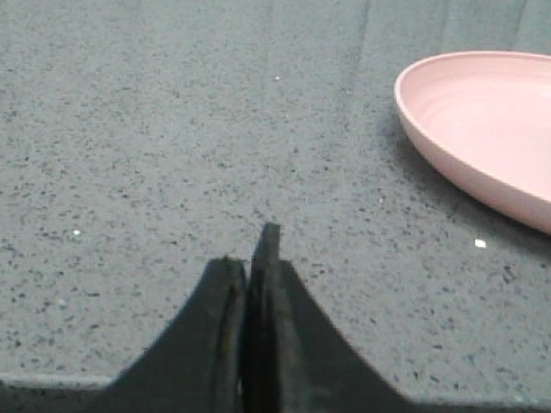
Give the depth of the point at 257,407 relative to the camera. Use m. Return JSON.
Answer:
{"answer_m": 0.099}
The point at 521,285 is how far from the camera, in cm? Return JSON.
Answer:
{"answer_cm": 24.6}
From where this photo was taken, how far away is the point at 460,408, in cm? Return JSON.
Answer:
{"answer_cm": 19.5}
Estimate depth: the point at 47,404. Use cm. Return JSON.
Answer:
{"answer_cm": 18.5}
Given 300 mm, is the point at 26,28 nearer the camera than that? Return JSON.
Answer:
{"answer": false}
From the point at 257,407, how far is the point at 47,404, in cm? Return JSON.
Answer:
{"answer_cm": 10.8}
